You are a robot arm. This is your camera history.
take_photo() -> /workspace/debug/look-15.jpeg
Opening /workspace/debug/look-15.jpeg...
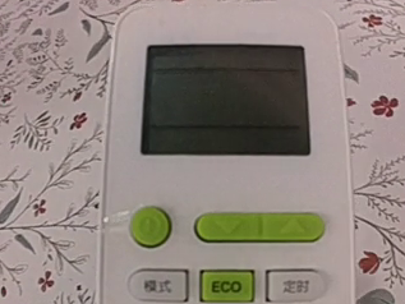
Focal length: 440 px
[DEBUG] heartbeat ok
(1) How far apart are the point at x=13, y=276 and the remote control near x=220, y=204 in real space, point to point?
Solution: ~10.2in
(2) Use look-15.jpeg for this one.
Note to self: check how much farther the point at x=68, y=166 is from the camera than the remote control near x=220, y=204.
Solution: The point at x=68, y=166 sits 9.4in further back.
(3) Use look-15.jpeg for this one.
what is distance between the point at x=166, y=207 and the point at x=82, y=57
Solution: Just about 13.7in.
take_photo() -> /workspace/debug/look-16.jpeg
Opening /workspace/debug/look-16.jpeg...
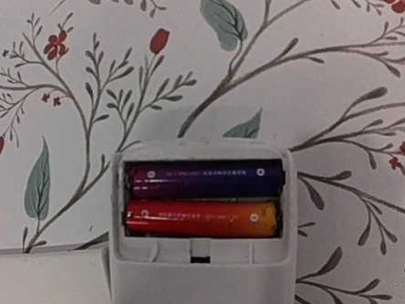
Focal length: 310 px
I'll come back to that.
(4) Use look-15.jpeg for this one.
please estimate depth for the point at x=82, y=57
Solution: Estimated at 15.8in.
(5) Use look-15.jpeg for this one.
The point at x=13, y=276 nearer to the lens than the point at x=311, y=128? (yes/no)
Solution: No
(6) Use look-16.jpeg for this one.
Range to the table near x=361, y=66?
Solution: 3.6in, roughly.
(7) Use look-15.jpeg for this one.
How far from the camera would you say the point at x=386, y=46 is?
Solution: 10.9in from the camera.
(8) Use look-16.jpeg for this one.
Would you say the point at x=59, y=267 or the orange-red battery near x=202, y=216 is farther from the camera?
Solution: The point at x=59, y=267 lies farther out.
